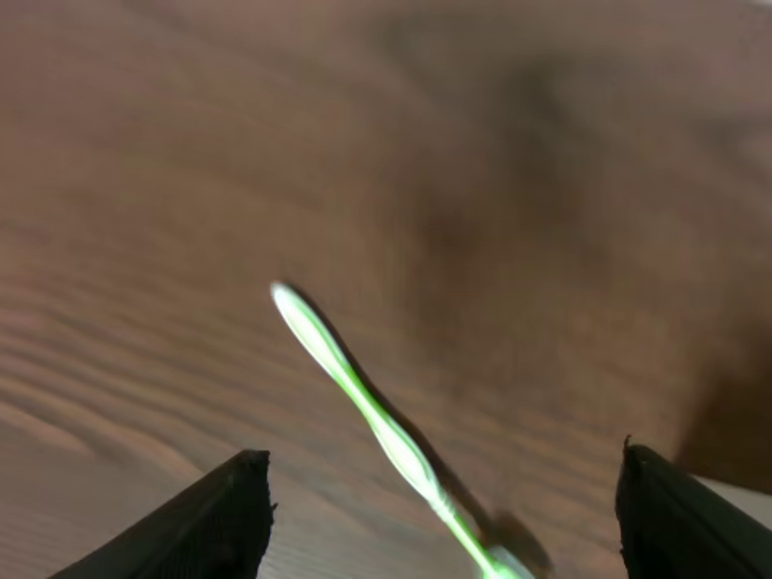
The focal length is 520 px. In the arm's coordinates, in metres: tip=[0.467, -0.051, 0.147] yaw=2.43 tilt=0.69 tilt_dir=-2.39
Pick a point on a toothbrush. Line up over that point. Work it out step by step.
Toothbrush: at (309, 328)
Going straight down, the gripper lands at: (398, 434)
Offset right in the picture: about -0.044 m
Offset up in the picture: about 0.049 m
Picture right, in the arm's axes = (cos(yaw), sin(yaw)) = (cos(2.43), sin(2.43)) = (-0.757, 0.653)
Picture up, in the arm's axes = (-sin(yaw), cos(yaw)) = (-0.653, -0.757)
Move = offset right * picture right + offset up * picture up = -0.044 * (-0.757, 0.653) + 0.049 * (-0.653, -0.757) = (0.001, -0.066) m
Target = tip + move = (0.467, -0.051) + (0.001, -0.066) = (0.468, -0.117) m
Length of the move = sqrt(0.001^2 + (-0.066)^2) = 0.066 m
Lined up before moving (within 0.02 m)? 0.066 >= 0.02, so no
